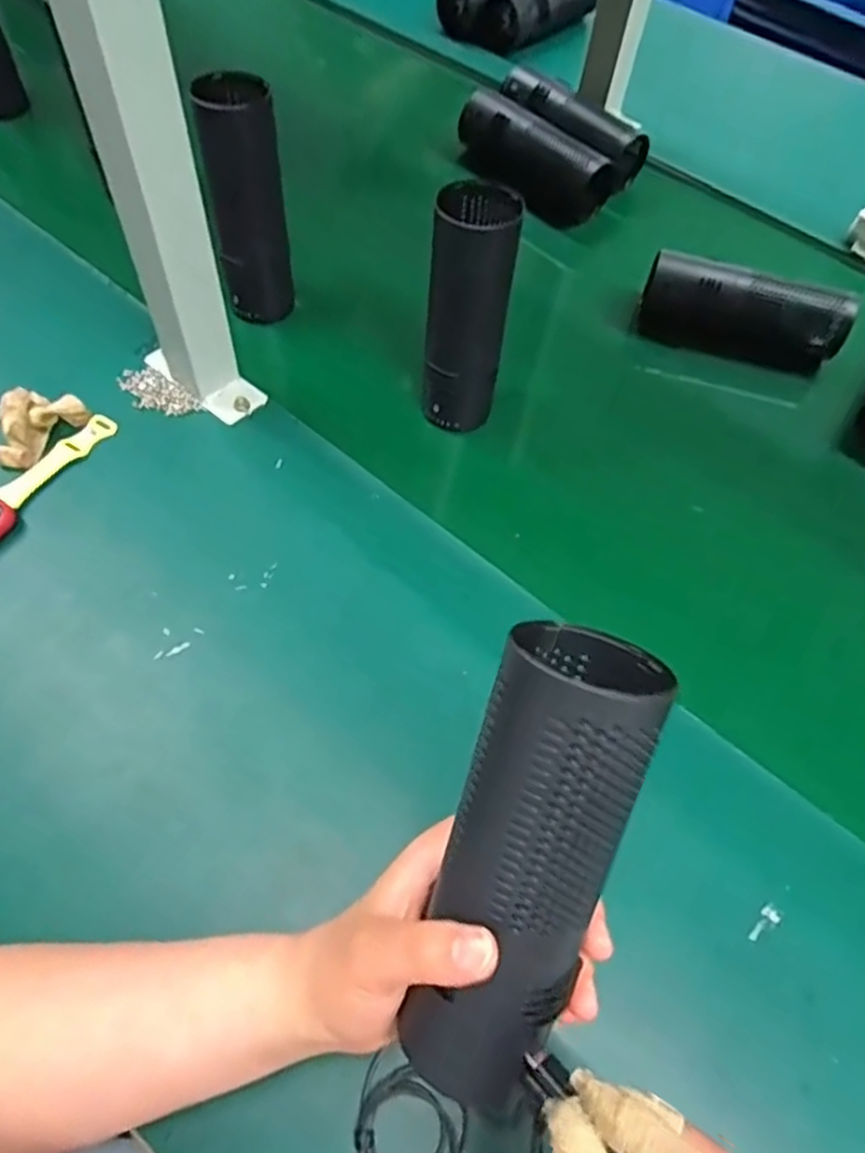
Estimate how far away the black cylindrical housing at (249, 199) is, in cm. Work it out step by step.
Edge pixels: (225, 71), (267, 325)
True size ≈ 19.3 cm
Size in the image = √((267 - 225)² + (325 - 71)²) = 257 px
Focal length ≈ 710 px
Distance from the camera = focal length × true size / size in the image = 710 × 19.3 / 257 = 53.3 cm
